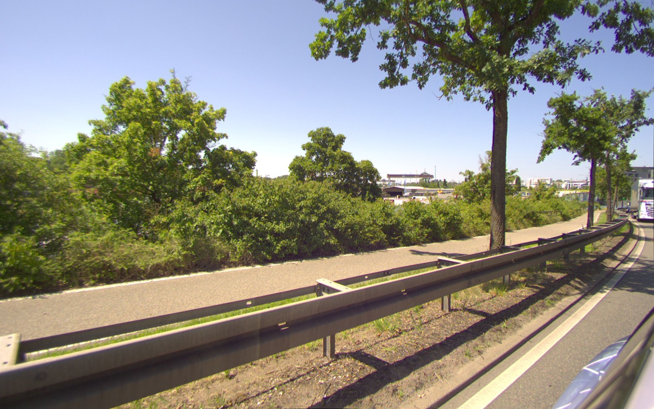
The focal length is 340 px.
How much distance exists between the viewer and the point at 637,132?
2245cm

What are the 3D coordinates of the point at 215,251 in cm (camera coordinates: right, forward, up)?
(-194, 611, -89)

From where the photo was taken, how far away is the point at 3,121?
6.68 meters

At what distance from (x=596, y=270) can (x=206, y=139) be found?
8.85m

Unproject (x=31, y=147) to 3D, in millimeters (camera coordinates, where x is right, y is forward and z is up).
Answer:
(-5203, 6039, 915)

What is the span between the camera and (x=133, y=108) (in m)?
7.50

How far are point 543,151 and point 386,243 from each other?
10338 millimetres

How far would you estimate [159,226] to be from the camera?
6.42m

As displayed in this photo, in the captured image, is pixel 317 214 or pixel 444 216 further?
pixel 444 216

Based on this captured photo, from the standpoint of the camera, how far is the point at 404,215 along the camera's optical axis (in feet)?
33.2

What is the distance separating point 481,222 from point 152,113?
12.7m

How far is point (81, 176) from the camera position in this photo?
6594 mm

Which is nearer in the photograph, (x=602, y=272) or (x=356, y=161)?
(x=602, y=272)

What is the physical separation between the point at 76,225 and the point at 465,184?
893 inches

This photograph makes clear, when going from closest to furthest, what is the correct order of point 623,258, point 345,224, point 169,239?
point 169,239
point 345,224
point 623,258

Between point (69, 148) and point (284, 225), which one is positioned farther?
point (69, 148)

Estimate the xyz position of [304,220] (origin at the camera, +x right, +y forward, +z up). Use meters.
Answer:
(-0.39, 7.31, -0.40)

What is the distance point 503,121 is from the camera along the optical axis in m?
6.58

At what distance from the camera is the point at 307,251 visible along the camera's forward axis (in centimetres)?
740

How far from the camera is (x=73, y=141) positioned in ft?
25.5

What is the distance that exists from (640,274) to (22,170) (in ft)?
38.2

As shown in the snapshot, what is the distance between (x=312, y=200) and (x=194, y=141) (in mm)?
3081

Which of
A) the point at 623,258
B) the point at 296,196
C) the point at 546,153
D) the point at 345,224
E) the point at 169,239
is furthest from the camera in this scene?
the point at 546,153
